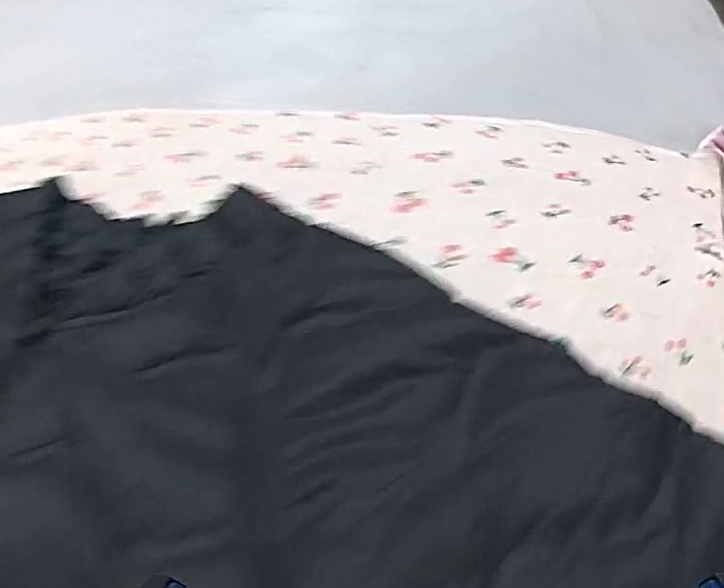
### Distance of the jacket located at (247, 483) from the lens? Reply in plain English.
19.3 cm from the camera.

### Find the depth of pixel (486, 329). Reply in plain English.
22.8 cm.

### which one is more distant pixel (126, 49) or pixel (548, 40)
Reply in plain English.
Pixel (126, 49) is deeper.

